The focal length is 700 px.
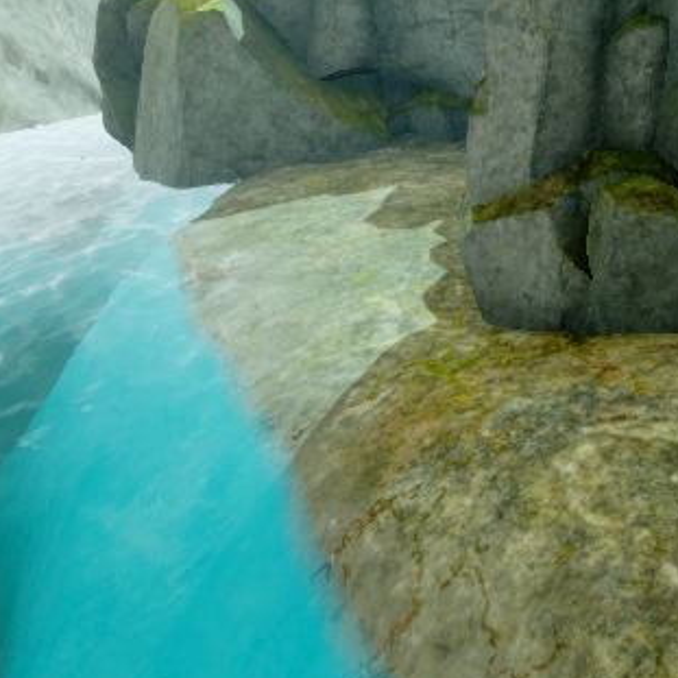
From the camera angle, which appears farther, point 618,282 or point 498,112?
point 498,112

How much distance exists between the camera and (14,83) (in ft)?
167

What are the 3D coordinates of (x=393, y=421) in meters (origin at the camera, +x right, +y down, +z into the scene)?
(0.64, 0.85, 7.48)

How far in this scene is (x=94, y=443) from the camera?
11.4 meters

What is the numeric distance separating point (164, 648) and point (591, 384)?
4803mm

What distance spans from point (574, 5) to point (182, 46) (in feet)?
55.4

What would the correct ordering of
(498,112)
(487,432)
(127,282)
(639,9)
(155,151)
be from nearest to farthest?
(487,432) → (639,9) → (498,112) → (127,282) → (155,151)

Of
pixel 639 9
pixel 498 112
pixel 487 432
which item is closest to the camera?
pixel 487 432

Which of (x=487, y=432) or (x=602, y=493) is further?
(x=487, y=432)

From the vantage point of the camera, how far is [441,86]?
73.4 feet

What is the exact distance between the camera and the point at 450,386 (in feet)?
24.7

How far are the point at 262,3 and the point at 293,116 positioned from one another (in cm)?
418

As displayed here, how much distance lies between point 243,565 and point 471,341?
11.9 feet

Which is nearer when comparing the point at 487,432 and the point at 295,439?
the point at 487,432

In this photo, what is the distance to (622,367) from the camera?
677 centimetres

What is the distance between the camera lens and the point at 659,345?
702 centimetres

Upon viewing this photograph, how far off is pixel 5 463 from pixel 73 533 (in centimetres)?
730

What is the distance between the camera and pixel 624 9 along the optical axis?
7.26m

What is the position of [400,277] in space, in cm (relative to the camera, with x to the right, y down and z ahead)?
(111, -106, 1177)

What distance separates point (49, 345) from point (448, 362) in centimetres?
2057

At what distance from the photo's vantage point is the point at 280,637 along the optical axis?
20.9ft

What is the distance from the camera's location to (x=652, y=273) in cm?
700

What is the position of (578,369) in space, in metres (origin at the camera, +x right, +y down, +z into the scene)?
(2.55, 0.32, 7.03)
